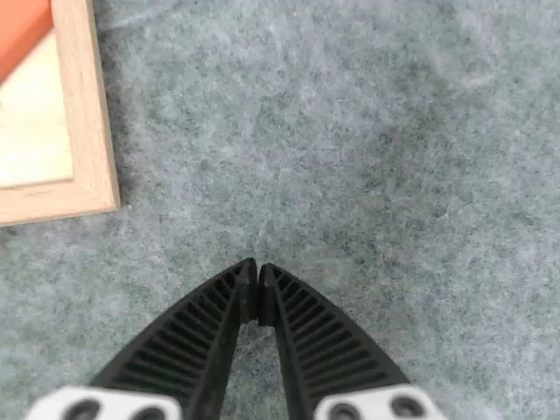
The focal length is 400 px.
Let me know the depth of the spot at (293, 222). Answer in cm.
14.1
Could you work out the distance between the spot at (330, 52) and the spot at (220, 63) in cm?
4.1
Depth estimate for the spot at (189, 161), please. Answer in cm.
13.6
